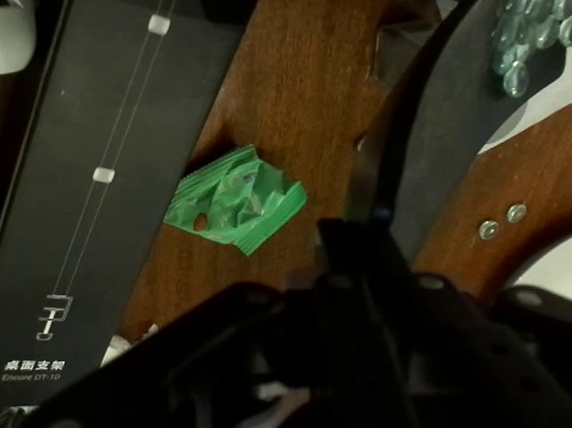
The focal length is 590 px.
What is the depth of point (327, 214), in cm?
48.4
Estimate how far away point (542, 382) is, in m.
0.089
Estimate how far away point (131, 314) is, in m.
0.465
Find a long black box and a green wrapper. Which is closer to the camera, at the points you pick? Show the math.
Long black box: pixel (109, 146), depth ≈ 30.4 cm
Green wrapper: pixel (238, 202), depth ≈ 40.7 cm
Depths: 30.4 < 40.7
Answer: long black box
